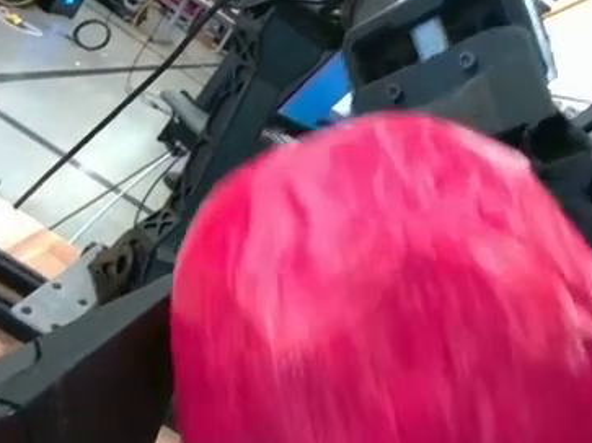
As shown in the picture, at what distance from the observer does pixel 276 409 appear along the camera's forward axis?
0.238ft

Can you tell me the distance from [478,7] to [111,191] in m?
2.800

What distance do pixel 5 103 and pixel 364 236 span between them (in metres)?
3.235

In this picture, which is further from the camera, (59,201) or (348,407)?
(59,201)

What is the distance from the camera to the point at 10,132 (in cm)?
262.8

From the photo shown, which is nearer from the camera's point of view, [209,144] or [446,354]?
[446,354]

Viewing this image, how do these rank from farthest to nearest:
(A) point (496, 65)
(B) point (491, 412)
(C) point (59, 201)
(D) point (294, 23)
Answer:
(C) point (59, 201), (D) point (294, 23), (A) point (496, 65), (B) point (491, 412)

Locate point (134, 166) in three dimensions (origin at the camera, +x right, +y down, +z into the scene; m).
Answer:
(-0.944, -0.324, 3.177)

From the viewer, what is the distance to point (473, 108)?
14.1 centimetres

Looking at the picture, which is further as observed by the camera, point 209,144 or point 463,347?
point 209,144

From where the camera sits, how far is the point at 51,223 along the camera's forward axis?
2227 millimetres

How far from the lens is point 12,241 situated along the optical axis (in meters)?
0.607

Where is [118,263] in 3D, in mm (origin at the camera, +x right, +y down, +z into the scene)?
(-159, 37, 488)

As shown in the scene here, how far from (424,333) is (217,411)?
31 millimetres

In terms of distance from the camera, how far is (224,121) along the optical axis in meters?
0.461

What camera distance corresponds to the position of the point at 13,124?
107.26 inches

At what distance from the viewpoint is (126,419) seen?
84 millimetres

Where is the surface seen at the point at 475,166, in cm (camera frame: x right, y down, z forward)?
(2.9, -0.9, 8.2)

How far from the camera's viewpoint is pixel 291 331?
0.240 ft

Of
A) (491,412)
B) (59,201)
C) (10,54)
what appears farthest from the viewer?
(10,54)

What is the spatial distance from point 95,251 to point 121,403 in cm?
59.3

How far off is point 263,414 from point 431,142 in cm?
4.9

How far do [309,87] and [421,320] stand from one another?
2.372ft
